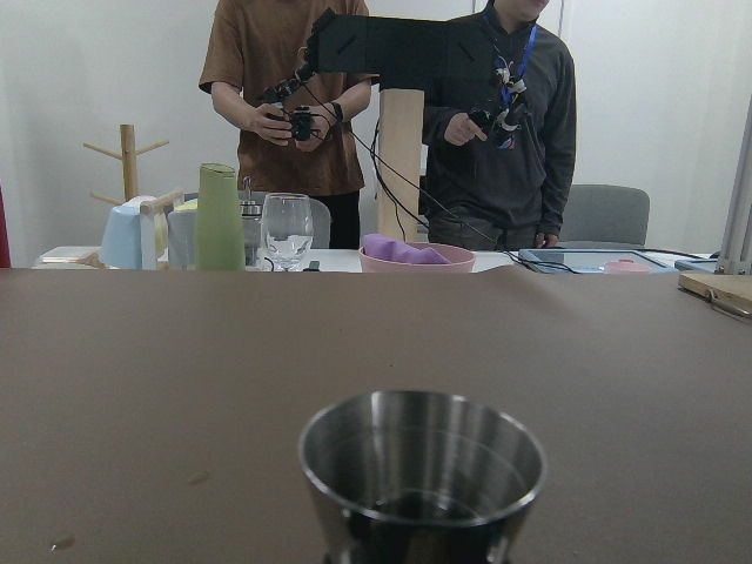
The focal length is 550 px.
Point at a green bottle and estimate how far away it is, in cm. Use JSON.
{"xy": [220, 252], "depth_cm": 75.6}
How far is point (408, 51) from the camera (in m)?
1.237
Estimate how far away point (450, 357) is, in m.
0.457
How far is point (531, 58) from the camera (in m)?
1.651
